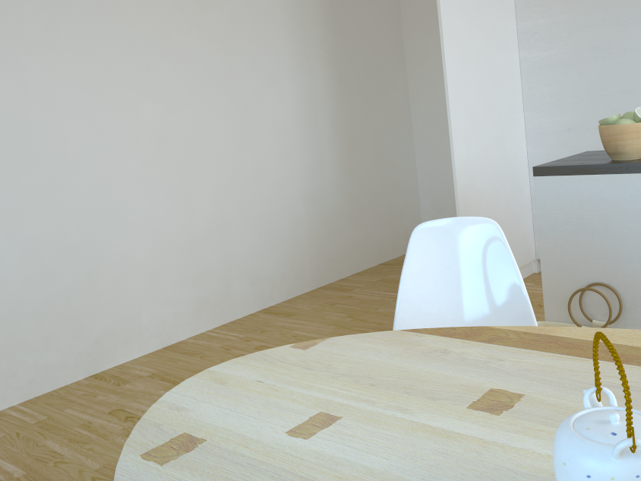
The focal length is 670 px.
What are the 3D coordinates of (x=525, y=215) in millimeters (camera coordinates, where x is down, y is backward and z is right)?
(-172, -4592, 1418)

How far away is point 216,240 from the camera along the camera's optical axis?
4.35 metres

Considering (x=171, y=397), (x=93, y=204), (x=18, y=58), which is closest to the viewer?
(x=171, y=397)

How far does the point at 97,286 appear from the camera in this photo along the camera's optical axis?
3.76 metres

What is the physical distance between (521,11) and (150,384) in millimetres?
3293

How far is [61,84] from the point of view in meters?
3.54

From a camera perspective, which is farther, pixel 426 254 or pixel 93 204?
pixel 93 204

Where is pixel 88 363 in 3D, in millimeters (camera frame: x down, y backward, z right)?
(659, -3746, -1250)

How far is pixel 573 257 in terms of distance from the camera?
105 inches

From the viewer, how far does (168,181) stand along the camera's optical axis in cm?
406

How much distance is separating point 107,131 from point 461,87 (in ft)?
6.75

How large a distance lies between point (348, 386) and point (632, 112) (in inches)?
75.0

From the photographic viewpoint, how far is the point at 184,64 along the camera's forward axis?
13.5ft

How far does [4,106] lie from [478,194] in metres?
2.68

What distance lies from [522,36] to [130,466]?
411 centimetres

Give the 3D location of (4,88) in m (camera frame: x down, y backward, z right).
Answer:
(-0.75, -3.33, -1.56)

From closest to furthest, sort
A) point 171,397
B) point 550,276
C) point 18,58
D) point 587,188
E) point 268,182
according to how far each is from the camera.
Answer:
point 171,397
point 587,188
point 550,276
point 18,58
point 268,182

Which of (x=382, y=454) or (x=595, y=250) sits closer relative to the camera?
(x=382, y=454)

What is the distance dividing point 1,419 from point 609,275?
2803 mm

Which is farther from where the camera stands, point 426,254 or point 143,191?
point 143,191

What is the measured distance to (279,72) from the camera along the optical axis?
15.4 feet

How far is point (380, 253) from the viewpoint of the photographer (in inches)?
221

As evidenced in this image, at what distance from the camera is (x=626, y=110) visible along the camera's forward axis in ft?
13.4
